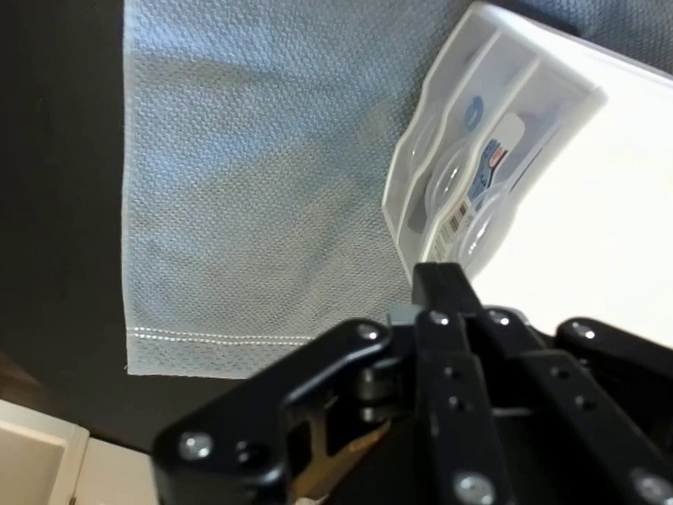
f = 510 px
Next: point column 449, row 417 or the drawer fronts at column 466, row 168, which is closer to the camera? Point column 449, row 417
Measure point column 0, row 163 to the drawer fronts at column 466, row 168, straight line. (in cm) 32.8 cm
Give me the direct distance from point column 449, row 417 to point column 245, row 466. (in cm) 3.4 cm
Compute the depth of point column 206, row 267 in camera coordinates. (in cm) 45.8 cm
Which one is more distant from the lens: point column 116, row 264 or point column 28, row 461? Point column 28, row 461
Point column 245, row 466 or point column 25, row 367, which one's closer? Point column 245, row 466
